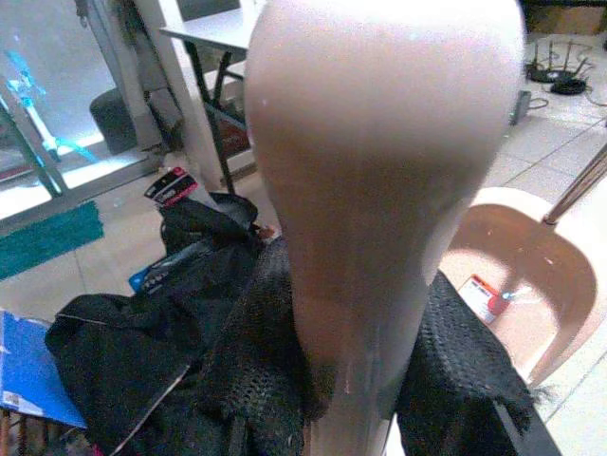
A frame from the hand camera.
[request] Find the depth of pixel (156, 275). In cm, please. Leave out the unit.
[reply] 89.7
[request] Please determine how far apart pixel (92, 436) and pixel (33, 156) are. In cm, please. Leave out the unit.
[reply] 149.4
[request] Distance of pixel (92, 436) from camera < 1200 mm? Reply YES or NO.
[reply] YES
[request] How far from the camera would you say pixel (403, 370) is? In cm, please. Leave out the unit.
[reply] 6.2
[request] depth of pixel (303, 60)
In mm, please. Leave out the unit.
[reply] 55
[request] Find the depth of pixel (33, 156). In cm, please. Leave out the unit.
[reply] 163.9
